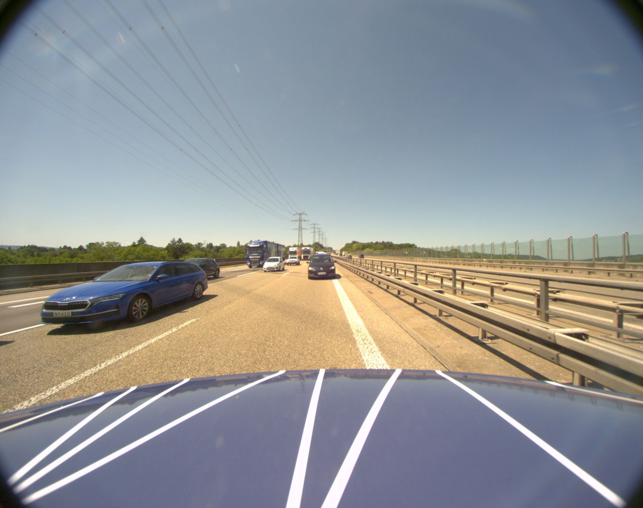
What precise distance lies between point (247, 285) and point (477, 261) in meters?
36.1

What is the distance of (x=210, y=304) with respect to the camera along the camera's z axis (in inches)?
319

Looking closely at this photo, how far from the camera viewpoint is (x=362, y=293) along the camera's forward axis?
9.17 meters

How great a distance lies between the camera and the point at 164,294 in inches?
254

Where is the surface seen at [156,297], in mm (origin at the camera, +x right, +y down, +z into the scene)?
(-4529, 1114, 6165)

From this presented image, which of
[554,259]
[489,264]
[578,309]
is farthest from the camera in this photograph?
[489,264]

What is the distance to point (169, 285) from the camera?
6.74 m

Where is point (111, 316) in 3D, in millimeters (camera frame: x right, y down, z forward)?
(-4616, 1304, 4939)

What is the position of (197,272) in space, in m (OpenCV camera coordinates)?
(-4.78, 0.60, 8.58)

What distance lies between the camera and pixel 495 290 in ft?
19.9

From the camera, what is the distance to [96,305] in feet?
15.6

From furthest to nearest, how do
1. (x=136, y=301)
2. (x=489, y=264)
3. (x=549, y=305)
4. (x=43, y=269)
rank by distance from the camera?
1. (x=489, y=264)
2. (x=43, y=269)
3. (x=136, y=301)
4. (x=549, y=305)

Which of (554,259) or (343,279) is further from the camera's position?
(554,259)

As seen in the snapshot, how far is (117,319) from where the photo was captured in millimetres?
5036

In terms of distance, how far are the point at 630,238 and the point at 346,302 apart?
25801 mm

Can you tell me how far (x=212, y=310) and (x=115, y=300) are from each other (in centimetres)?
253

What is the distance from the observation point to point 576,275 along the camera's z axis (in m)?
20.0

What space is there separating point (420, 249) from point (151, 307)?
57.4m

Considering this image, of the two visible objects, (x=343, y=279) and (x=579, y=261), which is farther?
(x=579, y=261)

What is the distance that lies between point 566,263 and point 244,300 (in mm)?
30119

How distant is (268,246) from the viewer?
33.9 meters

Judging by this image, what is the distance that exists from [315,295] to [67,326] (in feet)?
22.1
